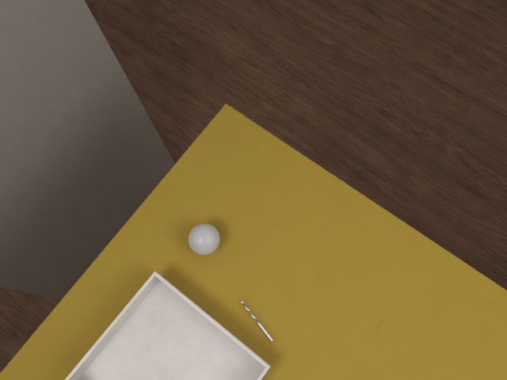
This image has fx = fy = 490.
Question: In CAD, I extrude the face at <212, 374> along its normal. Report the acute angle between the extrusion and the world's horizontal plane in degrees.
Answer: 90

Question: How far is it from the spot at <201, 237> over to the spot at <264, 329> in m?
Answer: 0.153

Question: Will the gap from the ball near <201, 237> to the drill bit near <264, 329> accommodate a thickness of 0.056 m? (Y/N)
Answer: Y.

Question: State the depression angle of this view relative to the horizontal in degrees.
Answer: 72

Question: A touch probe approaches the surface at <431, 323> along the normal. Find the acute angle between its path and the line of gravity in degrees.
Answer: 0

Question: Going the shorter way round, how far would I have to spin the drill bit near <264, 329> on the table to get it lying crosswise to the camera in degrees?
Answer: 51

